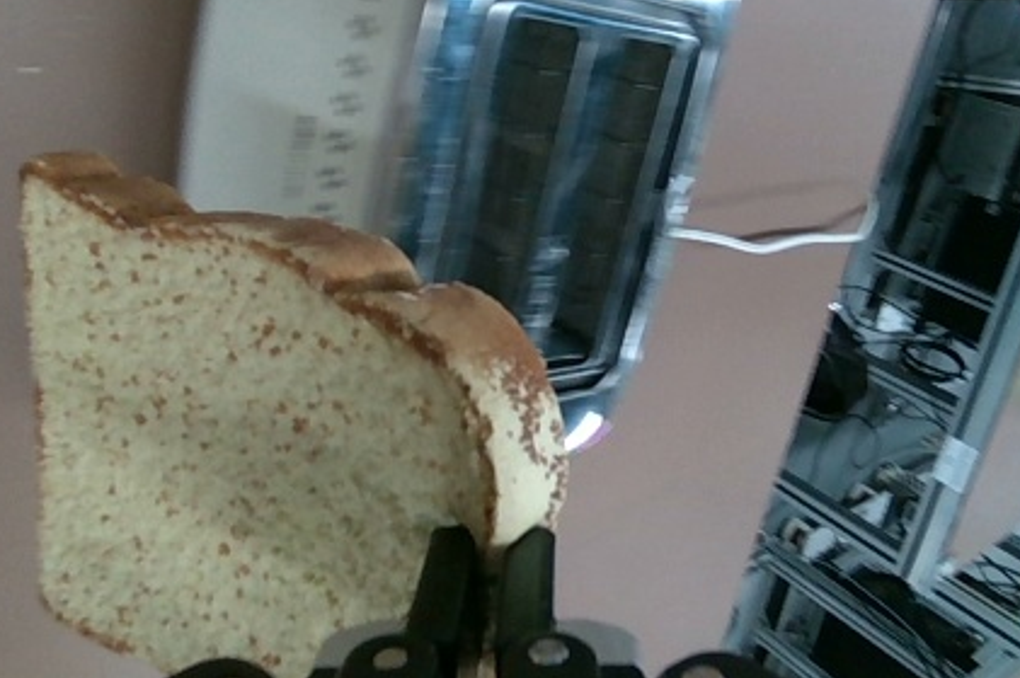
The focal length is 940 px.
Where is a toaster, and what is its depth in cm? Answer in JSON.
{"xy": [463, 32], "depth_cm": 29.5}
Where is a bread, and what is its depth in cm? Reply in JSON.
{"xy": [270, 408], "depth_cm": 16.4}
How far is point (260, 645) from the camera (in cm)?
17.6
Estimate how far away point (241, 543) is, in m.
0.17
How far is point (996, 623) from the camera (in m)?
1.52
